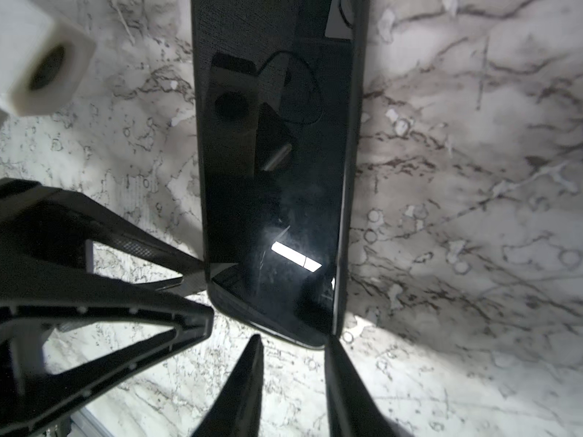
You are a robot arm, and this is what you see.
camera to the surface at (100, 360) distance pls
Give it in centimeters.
around 9.9 cm

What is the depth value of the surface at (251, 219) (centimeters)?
around 11.7 cm

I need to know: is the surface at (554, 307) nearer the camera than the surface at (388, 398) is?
yep

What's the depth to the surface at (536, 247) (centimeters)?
around 7.8 cm

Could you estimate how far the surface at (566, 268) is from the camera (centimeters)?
around 7.6 cm

